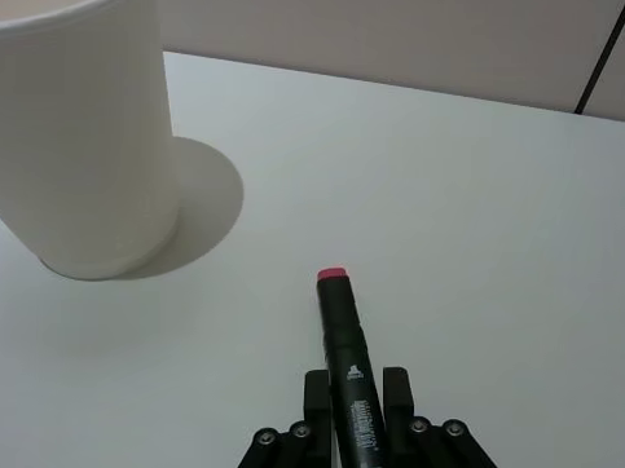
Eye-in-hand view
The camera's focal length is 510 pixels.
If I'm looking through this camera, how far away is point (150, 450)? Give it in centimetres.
17.8 centimetres
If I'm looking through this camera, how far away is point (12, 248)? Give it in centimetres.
23.2 centimetres
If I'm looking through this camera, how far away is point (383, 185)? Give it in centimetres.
25.8 centimetres
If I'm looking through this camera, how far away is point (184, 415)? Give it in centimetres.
18.5 centimetres
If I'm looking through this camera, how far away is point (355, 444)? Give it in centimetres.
15.1 centimetres
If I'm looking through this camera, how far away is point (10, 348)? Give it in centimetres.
20.3 centimetres
